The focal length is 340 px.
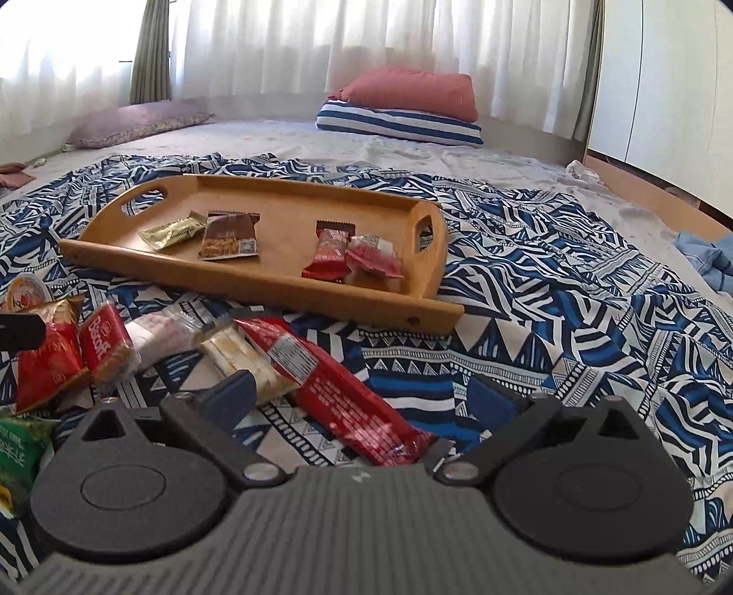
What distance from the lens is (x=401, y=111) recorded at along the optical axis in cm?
118.1

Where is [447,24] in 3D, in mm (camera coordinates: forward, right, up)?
(1229, 404, 1285)

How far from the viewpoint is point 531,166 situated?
105.6cm

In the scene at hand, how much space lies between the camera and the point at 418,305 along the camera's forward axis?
0.723 ft

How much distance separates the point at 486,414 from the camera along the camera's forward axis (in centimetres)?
10.5

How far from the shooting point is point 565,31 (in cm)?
110.5

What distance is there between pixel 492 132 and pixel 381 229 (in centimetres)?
144.5

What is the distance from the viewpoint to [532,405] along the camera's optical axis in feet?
0.269

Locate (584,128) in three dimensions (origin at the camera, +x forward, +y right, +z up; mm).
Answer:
(1318, 1120, 825)

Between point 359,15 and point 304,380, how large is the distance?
68.58 inches

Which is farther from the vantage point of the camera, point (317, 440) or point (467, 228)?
point (467, 228)

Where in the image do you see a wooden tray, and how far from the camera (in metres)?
(293, 202), 0.418 metres

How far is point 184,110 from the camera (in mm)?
1357

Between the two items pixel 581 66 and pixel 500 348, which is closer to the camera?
pixel 500 348

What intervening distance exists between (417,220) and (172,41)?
6.231ft

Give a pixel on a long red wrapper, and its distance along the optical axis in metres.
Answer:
(339, 394), 0.162 metres

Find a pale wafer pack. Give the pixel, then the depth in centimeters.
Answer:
[237, 354], 17.6 centimeters

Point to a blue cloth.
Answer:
[706,255]

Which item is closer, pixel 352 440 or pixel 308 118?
pixel 352 440

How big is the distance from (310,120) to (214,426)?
5.650 feet

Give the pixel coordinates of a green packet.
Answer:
(17, 447)

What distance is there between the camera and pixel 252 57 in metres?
1.370
